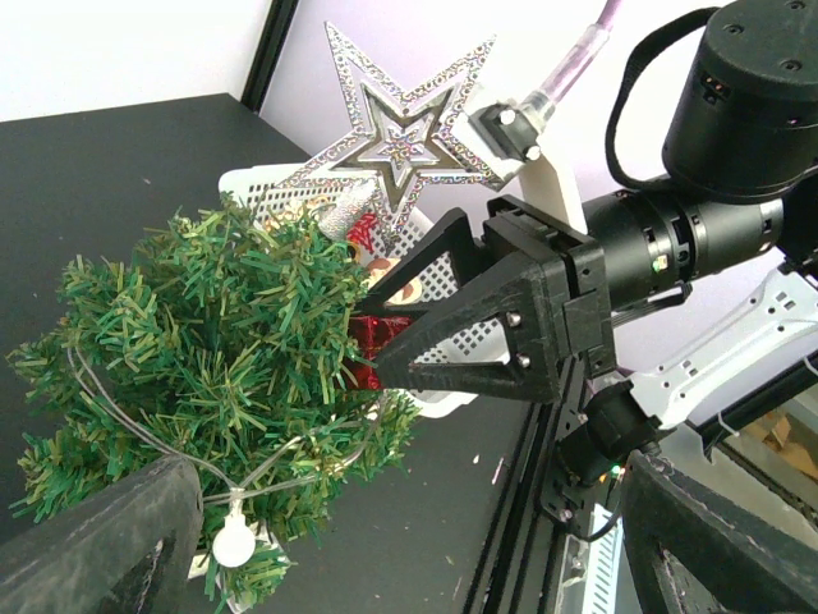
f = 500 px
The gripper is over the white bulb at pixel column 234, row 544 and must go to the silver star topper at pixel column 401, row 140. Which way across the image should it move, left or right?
right
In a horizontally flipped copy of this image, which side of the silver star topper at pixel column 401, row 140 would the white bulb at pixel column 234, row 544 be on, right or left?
right
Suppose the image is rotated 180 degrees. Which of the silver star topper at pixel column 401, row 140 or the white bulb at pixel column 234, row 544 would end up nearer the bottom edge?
the silver star topper
